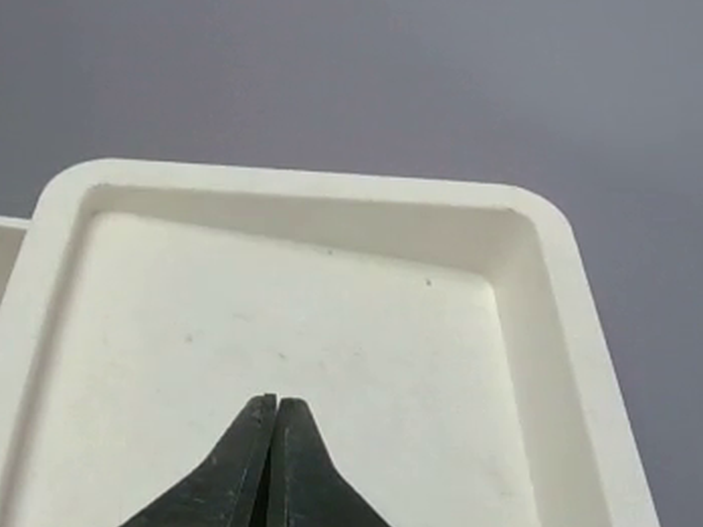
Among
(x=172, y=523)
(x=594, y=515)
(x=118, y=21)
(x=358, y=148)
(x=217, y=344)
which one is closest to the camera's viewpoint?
(x=172, y=523)

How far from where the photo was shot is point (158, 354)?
0.26 m

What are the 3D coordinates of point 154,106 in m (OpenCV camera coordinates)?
(-0.107, -0.085, 0.432)

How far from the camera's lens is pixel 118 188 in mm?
291

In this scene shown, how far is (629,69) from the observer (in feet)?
0.95

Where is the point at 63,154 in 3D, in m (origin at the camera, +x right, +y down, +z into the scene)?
(-0.183, -0.069, 0.500)

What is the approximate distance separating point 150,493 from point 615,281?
0.21m

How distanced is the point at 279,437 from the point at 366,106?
0.26 meters

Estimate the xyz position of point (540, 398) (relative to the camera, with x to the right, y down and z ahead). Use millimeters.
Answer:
(66, 48, 279)

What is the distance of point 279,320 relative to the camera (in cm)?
28.5

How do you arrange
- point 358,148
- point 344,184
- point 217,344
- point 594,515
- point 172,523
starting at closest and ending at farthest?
1. point 172,523
2. point 594,515
3. point 217,344
4. point 344,184
5. point 358,148

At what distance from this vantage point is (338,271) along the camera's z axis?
12.17 inches

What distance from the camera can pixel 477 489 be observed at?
0.26m

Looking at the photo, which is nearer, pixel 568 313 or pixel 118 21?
pixel 568 313

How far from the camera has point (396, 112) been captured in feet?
1.16

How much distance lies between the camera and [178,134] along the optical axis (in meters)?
0.43

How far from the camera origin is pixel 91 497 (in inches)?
8.71

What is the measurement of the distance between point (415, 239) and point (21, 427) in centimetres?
16.2

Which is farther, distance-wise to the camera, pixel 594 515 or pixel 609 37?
pixel 609 37

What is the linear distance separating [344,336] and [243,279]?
0.04 metres

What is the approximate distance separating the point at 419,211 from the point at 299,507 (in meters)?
0.23

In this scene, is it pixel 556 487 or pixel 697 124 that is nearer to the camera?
pixel 556 487

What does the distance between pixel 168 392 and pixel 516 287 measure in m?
0.14
